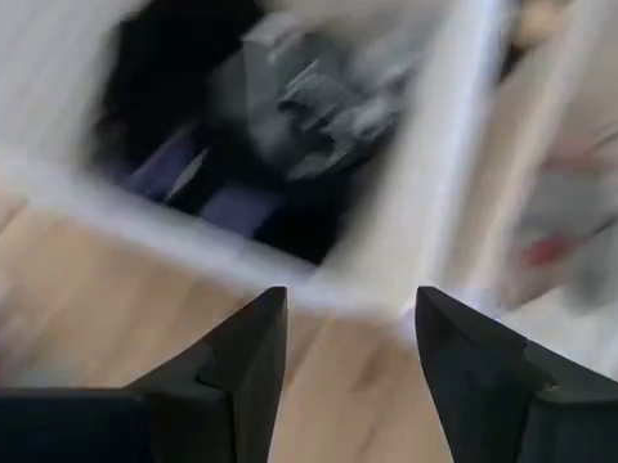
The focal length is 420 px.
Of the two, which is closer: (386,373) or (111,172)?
(111,172)

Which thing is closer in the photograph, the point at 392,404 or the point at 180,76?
the point at 180,76

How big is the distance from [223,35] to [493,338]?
35.4 centimetres

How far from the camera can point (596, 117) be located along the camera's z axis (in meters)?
0.464

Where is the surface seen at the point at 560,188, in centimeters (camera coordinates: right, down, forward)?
(25.5, -4.4, 41.5)

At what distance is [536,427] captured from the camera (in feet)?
0.189

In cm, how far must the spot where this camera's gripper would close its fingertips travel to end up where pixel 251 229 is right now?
26.5

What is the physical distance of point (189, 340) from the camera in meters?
0.398

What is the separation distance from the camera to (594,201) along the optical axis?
407 millimetres

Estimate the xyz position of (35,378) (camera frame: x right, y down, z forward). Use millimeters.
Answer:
(-240, 129, 366)

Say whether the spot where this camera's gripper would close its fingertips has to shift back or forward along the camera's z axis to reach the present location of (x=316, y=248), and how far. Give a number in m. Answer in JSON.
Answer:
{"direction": "forward", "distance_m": 0.265}

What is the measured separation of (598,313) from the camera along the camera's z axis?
0.365 m

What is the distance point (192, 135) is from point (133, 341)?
0.197 m

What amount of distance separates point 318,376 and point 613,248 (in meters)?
0.306

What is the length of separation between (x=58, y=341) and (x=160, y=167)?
0.606 ft

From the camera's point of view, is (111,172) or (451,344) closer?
(451,344)

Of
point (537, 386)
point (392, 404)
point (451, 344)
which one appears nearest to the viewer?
point (537, 386)

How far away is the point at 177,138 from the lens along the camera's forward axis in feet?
1.166

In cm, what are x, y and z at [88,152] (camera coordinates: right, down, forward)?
(-18.4, -6.6, 35.1)

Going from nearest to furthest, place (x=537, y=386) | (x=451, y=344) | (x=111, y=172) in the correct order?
(x=537, y=386), (x=451, y=344), (x=111, y=172)

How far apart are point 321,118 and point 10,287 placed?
0.319m

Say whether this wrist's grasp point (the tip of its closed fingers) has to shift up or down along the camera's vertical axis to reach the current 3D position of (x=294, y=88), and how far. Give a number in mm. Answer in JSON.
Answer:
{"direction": "up", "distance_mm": 143}

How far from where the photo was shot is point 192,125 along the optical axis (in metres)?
0.354

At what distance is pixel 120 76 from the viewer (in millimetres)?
347

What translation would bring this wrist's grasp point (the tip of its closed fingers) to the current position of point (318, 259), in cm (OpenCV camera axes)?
(-0.4, 0.5, 26.7)

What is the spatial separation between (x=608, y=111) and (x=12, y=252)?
631mm

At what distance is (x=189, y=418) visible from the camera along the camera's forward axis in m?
0.042
